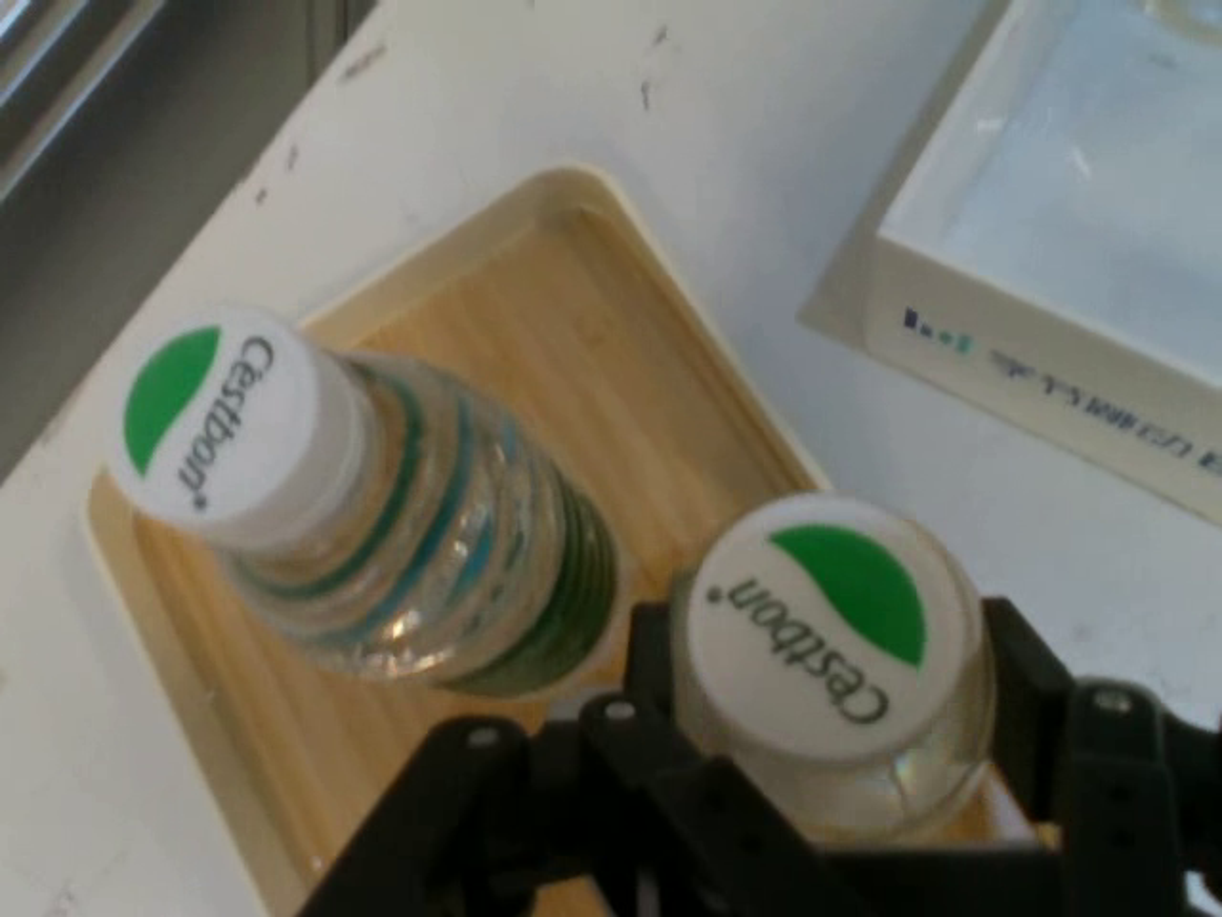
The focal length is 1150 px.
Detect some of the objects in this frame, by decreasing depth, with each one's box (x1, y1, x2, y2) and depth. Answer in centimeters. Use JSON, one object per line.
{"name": "wooden tray", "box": [88, 172, 815, 913], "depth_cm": 35.6}
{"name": "white box", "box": [857, 0, 1222, 522], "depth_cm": 33.0}

